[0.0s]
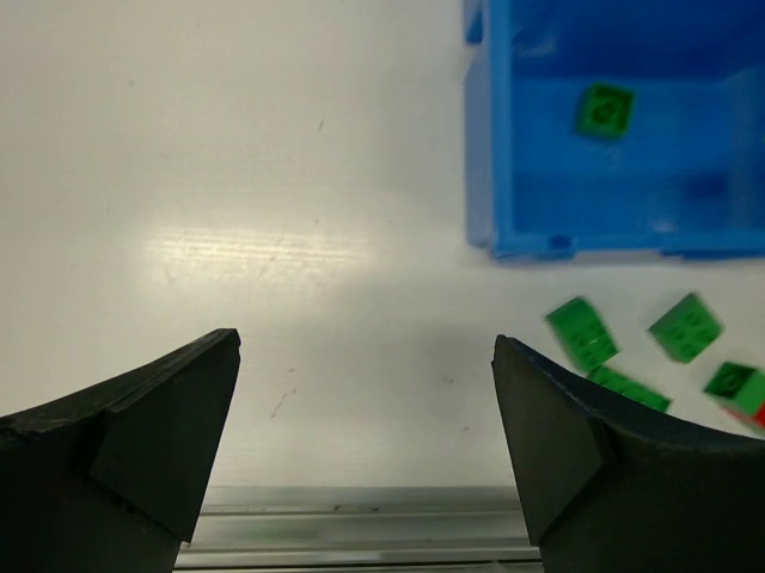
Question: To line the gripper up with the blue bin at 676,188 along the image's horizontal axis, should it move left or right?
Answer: Right

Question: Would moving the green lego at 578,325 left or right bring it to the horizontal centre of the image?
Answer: Left

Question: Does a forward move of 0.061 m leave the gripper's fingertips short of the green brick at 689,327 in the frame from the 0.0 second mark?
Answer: Yes

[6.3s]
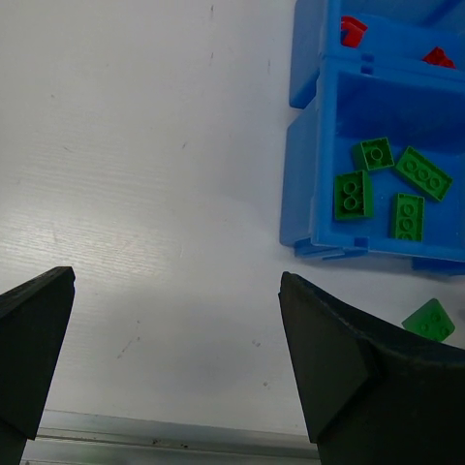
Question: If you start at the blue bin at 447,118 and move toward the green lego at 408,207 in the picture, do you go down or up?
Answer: Down

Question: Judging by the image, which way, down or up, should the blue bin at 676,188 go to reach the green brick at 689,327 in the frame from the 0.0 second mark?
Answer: Down

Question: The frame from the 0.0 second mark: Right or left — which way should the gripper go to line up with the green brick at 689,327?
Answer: Right

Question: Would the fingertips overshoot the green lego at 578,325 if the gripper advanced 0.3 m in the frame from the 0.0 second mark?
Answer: Yes

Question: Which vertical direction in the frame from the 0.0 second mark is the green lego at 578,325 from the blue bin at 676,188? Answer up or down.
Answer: Down

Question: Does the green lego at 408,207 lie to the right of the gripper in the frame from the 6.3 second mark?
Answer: Yes

